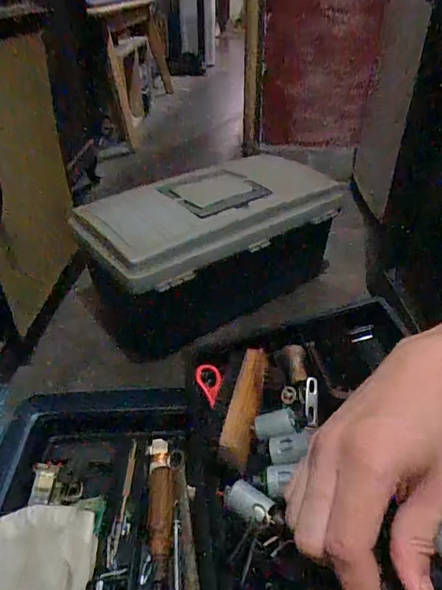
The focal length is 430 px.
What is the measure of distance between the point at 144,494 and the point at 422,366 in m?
0.297

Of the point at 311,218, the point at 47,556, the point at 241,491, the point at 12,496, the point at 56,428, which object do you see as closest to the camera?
the point at 241,491

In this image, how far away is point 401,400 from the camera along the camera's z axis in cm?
25.5

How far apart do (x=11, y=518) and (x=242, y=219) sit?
516mm

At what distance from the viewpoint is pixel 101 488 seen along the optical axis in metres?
0.435

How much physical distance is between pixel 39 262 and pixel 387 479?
1.845 feet

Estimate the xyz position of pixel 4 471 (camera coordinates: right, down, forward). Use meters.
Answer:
(-0.209, 0.170, 0.415)

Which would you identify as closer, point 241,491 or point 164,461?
point 241,491

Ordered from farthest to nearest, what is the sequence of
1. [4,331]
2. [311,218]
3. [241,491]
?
[311,218] → [4,331] → [241,491]

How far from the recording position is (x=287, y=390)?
37.4cm

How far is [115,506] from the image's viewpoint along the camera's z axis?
424 mm

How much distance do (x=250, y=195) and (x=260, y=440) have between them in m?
0.495

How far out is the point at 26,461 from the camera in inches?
16.93

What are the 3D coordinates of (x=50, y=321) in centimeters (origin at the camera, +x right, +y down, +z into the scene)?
(-26.9, 4.1, 67.6)

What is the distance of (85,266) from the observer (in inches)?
25.62

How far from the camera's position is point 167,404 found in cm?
47.8

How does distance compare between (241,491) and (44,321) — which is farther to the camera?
(44,321)

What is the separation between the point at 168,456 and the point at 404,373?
0.913 feet

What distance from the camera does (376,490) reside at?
21.9 centimetres

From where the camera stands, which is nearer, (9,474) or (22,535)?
(22,535)

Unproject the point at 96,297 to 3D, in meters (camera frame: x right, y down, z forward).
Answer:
(-0.198, 0.004, 0.683)

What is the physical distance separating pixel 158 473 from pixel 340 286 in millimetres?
534

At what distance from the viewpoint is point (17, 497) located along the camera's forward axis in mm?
405
